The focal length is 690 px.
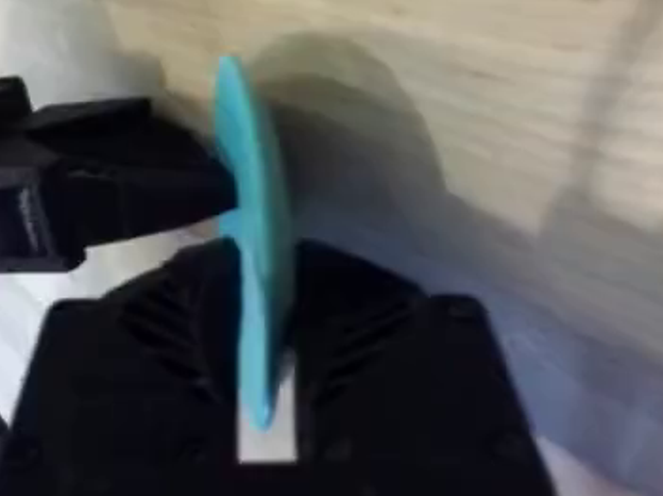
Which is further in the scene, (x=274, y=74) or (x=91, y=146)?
(x=91, y=146)

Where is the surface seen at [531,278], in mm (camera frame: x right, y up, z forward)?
(50, -7, 183)

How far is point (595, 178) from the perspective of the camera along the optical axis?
0.533 feet

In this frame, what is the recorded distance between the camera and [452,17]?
17.3 centimetres

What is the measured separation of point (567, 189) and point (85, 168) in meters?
0.146

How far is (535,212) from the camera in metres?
0.176

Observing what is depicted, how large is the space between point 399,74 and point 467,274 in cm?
5.9

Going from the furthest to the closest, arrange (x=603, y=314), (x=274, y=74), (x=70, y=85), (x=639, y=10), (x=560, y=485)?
(x=70, y=85)
(x=274, y=74)
(x=560, y=485)
(x=603, y=314)
(x=639, y=10)

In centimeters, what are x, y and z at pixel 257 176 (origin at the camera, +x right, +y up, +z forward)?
(-1.8, 1.8, 17.0)

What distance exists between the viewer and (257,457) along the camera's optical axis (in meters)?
0.316

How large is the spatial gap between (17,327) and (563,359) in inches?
18.34

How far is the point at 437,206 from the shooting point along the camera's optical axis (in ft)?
0.646

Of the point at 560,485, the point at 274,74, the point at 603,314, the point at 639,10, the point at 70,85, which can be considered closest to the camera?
the point at 639,10

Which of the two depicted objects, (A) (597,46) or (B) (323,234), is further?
(B) (323,234)

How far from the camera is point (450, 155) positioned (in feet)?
0.616

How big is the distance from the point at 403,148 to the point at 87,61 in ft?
0.609

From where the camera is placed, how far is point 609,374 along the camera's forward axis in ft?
0.585

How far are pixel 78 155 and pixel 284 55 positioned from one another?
82 mm

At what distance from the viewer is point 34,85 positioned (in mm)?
361

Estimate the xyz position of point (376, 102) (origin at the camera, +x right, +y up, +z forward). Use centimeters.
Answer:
(1.3, 4.2, 19.9)

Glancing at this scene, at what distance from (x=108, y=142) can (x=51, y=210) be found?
50mm

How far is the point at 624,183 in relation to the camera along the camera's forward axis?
15.9 centimetres

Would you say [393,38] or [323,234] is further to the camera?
[323,234]
